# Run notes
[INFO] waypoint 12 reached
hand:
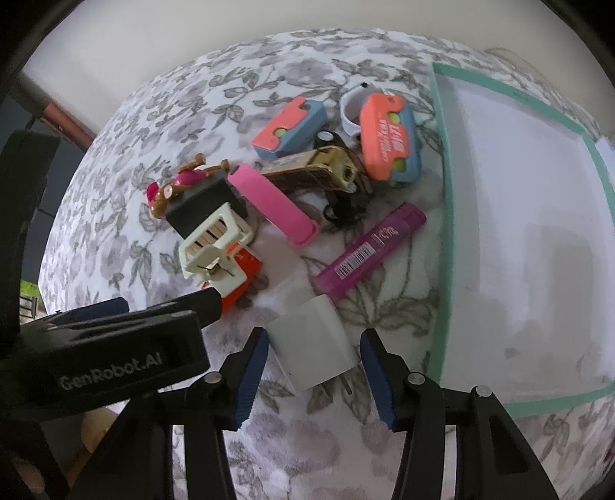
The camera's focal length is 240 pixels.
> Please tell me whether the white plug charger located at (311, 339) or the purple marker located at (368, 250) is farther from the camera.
The purple marker
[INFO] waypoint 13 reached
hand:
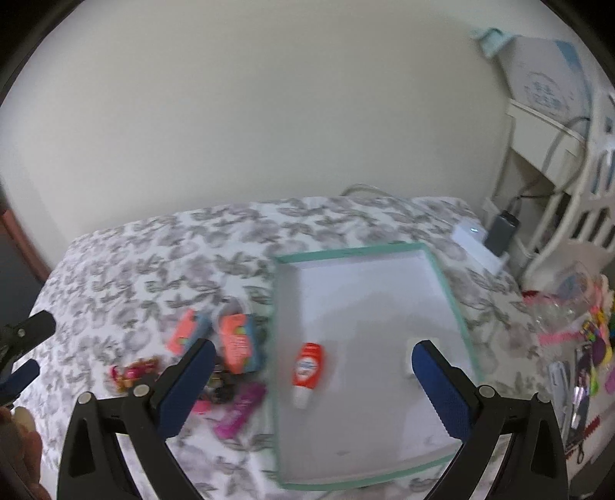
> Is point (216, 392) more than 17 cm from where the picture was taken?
Yes
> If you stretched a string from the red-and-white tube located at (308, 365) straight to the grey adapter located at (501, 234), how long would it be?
About 34.9 cm
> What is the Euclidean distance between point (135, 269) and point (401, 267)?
About 51.3 cm
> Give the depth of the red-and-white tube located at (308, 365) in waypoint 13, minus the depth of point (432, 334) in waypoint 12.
11.2 cm
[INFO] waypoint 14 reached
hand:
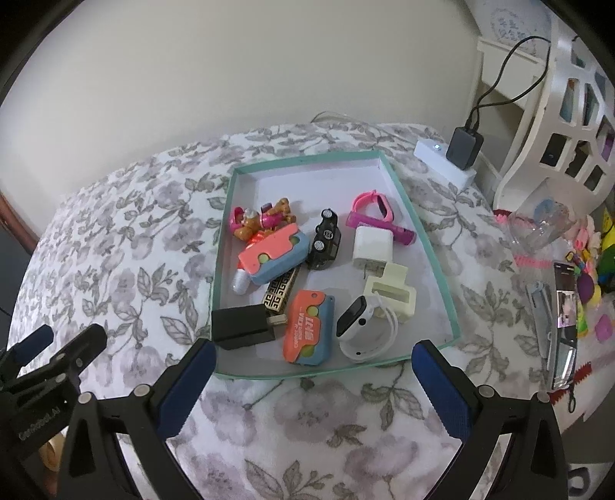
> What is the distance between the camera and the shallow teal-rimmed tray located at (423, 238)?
About 24.8 cm
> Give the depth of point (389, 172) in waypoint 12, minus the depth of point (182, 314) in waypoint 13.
-18.3 cm
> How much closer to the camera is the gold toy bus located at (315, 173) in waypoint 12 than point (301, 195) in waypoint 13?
40.1 cm
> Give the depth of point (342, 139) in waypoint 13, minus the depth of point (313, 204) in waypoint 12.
25.5 cm
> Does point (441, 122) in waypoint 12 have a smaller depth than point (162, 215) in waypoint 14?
Yes
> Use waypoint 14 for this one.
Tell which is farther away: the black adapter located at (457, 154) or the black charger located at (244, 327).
The black adapter
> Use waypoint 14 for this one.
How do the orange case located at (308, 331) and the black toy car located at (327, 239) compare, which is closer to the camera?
The orange case
